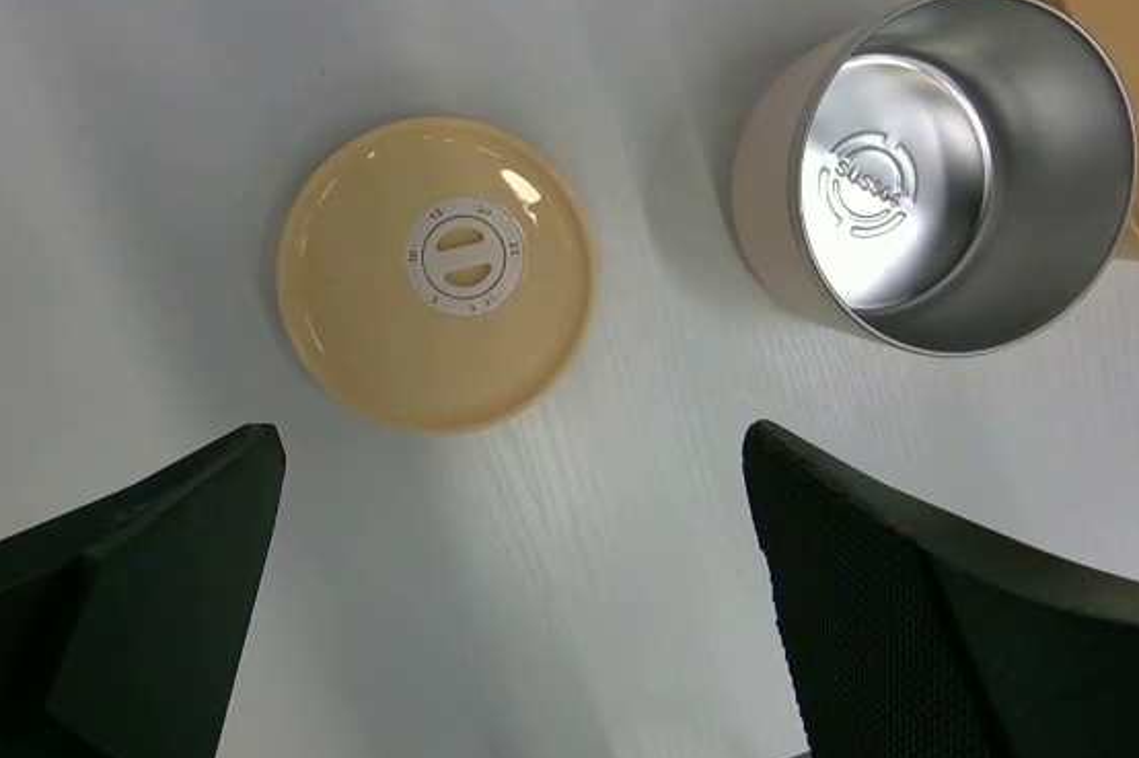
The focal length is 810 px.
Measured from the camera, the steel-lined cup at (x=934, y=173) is 31.1 cm away.
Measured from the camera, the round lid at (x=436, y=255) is 28.9 cm away.
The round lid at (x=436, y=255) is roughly 11.4 cm across.
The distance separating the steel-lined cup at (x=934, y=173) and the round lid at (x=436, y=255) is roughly 19.6 cm.
